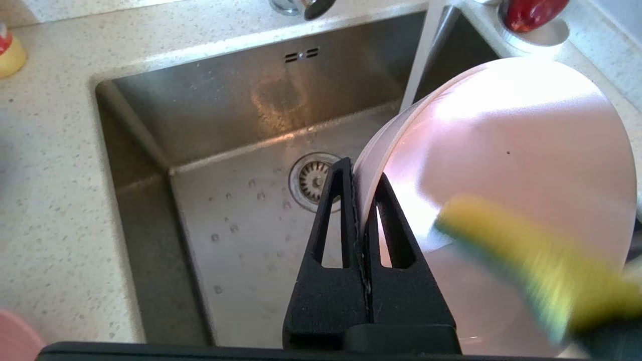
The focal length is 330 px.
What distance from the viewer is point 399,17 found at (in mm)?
459

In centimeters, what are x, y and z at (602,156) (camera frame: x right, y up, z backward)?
(14.3, 1.5, -16.5)

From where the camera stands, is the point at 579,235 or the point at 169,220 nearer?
the point at 579,235

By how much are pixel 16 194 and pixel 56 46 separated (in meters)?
0.190

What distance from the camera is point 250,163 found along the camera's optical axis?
56.5cm

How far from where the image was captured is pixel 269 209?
534 millimetres

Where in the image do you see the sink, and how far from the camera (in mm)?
[210,165], 556 mm

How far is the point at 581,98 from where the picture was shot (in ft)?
0.496

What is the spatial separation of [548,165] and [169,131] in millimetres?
455

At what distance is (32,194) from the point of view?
0.290m

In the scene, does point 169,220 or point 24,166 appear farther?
point 169,220

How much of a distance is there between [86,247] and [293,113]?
1.162 feet

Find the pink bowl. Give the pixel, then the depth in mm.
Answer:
(512, 150), 176 mm

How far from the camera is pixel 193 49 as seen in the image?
1.274 ft

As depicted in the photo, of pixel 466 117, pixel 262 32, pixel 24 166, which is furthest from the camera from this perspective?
pixel 262 32

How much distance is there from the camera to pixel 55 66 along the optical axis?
35.9cm

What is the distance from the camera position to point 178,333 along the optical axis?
0.336 meters

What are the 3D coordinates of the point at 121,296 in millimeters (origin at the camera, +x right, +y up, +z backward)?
(-164, -91, -266)

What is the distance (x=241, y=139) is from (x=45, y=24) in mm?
277
